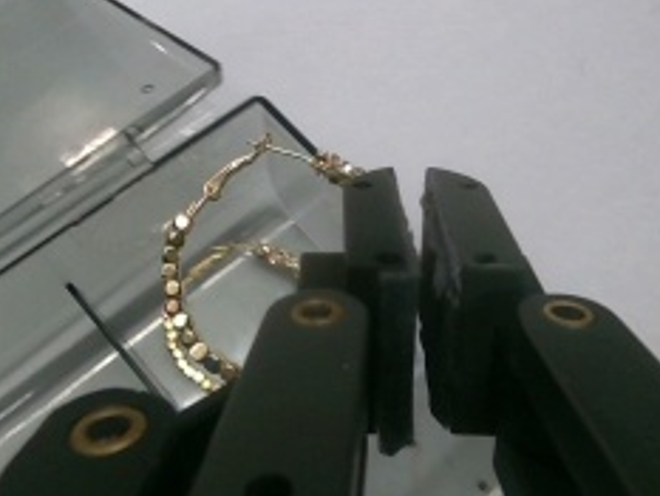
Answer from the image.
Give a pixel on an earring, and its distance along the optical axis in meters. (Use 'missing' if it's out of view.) (174, 287), 0.168 m
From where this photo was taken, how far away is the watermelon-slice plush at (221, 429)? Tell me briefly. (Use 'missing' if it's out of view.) missing
